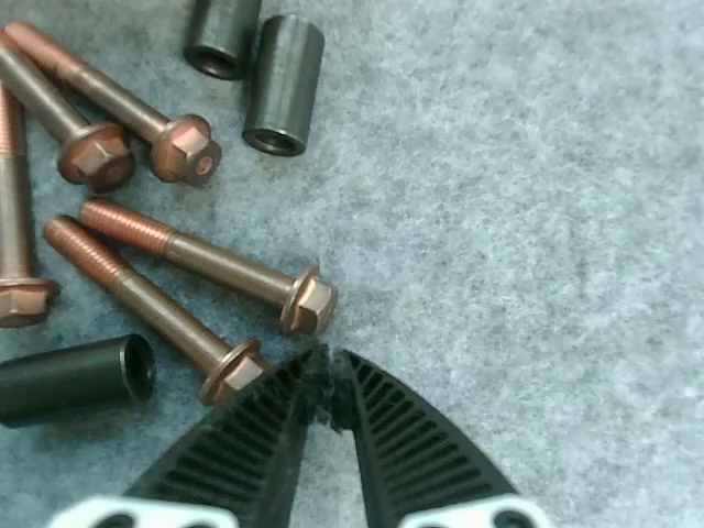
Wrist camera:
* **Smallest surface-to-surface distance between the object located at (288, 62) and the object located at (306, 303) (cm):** 3 centimetres
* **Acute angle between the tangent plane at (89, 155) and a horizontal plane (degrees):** 10°
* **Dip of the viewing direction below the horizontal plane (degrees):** 82°
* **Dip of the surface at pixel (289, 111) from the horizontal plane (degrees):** 18°
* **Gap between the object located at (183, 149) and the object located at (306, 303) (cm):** 1 centimetre
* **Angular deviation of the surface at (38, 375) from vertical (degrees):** 78°
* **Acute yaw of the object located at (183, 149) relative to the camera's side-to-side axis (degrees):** 42°
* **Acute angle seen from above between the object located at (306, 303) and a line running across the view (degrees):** 29°
